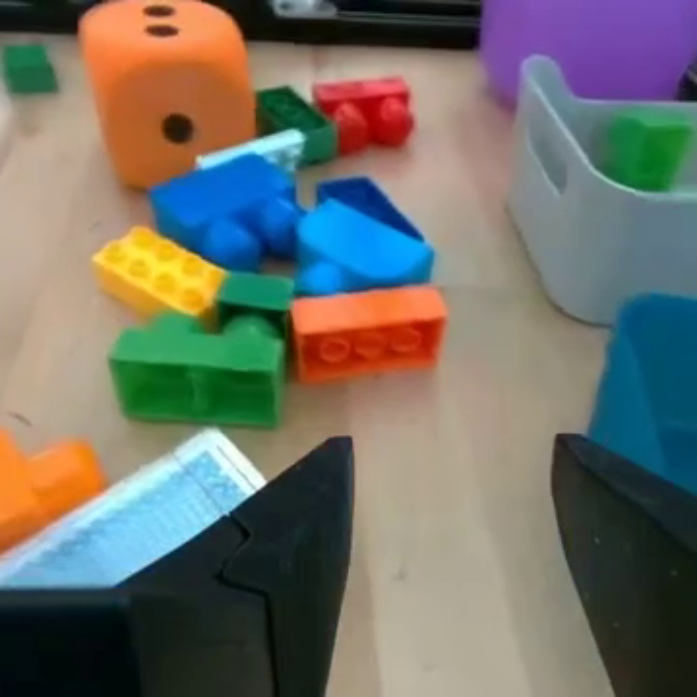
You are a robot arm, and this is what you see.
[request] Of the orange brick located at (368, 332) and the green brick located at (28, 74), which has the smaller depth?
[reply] Pretty sure it's the orange brick.
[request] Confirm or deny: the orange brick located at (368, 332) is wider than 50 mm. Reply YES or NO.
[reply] NO
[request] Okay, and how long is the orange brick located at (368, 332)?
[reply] Around 6.4 cm, longest side.
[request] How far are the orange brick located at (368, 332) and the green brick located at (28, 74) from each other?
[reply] The distance is about 33.1 cm.
